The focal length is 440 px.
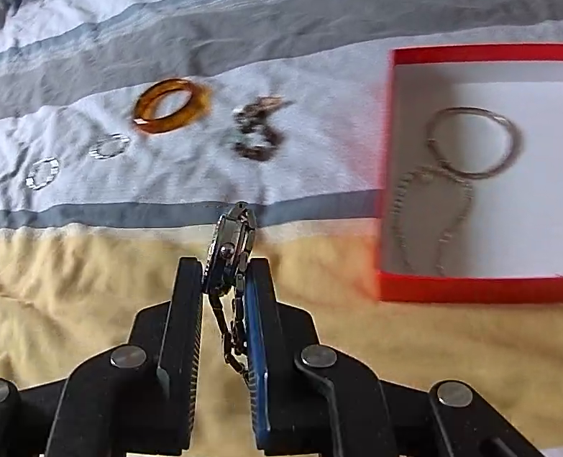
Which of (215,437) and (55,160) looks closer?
(215,437)

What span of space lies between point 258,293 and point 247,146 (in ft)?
0.920

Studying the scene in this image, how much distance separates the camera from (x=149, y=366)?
76 millimetres

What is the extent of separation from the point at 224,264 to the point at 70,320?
8.97 inches

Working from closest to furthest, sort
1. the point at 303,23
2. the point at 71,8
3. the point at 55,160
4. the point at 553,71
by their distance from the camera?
the point at 553,71 < the point at 55,160 < the point at 303,23 < the point at 71,8

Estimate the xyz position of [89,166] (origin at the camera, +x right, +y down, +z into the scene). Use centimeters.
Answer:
(-18.8, -5.8, 40.3)

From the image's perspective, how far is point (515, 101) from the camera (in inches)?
12.49

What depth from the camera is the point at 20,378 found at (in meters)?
0.274

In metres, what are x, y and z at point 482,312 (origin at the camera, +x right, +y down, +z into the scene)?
(0.115, 0.051, 0.233)

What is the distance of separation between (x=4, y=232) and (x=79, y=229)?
0.101 m

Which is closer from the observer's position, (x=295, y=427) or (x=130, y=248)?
(x=295, y=427)

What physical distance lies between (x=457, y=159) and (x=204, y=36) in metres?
0.355

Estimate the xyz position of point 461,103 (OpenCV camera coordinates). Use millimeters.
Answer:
(150, -96, 331)

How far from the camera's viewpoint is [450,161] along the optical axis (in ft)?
1.003

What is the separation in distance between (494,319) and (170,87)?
1.279 feet

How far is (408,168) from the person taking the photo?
12.25 inches

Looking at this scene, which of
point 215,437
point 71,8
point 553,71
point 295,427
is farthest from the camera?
point 71,8

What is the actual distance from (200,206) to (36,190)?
19.9 centimetres

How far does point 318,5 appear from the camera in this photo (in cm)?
48.9

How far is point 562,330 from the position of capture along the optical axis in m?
0.212

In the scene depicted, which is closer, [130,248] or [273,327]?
[273,327]

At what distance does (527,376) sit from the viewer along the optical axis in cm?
20.5

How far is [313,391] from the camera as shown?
0.256ft
